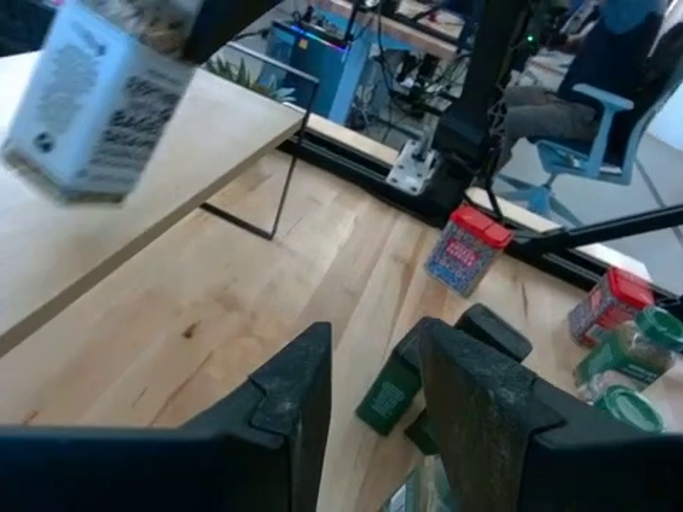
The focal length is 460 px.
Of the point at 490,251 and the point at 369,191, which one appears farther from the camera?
the point at 369,191

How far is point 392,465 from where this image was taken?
0.344m

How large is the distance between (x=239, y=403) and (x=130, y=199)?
221 millimetres

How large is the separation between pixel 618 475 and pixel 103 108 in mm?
196

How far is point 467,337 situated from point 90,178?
175mm

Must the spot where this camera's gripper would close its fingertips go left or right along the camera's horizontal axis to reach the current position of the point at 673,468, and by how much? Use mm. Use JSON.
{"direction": "right", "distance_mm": 20}

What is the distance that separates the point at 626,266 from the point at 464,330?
506mm

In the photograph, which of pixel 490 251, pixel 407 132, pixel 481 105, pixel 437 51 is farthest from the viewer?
pixel 407 132

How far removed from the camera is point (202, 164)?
1.002ft

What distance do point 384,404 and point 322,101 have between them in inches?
87.19

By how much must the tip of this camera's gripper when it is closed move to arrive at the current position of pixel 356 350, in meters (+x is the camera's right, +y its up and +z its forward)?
(0.006, -0.067, 0.313)

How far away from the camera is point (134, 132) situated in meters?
0.196

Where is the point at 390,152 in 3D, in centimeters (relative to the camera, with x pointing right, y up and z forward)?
(8.2, 17.3, 77.8)

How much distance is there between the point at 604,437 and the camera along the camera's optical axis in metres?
0.056

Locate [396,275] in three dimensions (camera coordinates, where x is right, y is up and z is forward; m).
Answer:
(0.062, -0.022, 0.532)

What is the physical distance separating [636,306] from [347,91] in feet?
6.641

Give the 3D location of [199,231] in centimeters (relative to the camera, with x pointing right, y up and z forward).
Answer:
(-15.0, 2.6, 48.4)

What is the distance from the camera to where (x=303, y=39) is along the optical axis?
2283mm

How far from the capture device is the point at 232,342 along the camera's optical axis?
1.262 ft

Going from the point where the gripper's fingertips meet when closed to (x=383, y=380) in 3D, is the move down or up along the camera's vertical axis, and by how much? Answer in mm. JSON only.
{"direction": "down", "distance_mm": 71}

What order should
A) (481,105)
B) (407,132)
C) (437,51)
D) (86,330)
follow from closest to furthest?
(86,330) → (481,105) → (437,51) → (407,132)

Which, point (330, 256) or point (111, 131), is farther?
point (330, 256)

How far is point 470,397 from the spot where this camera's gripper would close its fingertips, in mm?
37

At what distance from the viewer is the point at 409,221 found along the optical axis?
2.102 feet

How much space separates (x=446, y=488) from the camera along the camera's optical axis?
23.1 cm

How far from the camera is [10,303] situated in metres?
0.180

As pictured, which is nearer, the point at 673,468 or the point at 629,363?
the point at 673,468
